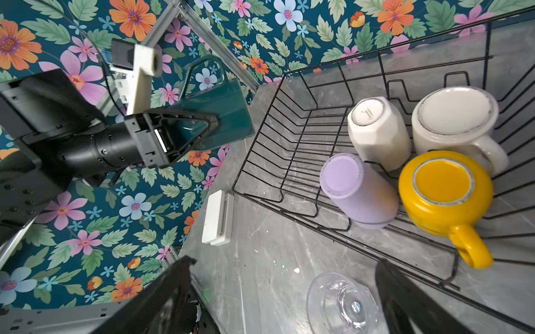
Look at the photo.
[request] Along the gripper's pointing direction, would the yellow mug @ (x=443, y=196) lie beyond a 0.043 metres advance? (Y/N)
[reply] Y.
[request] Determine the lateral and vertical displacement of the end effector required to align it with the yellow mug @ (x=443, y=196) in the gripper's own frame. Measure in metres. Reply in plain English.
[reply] To line the gripper up with the yellow mug @ (x=443, y=196) in its own frame, it should move 0.171 metres right and 0.031 metres down.
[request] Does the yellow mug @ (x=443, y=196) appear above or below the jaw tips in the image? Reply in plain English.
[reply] In the image, the yellow mug @ (x=443, y=196) is above the jaw tips.
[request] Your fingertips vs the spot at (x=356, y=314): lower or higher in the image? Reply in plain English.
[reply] The fingertips are higher in the image.
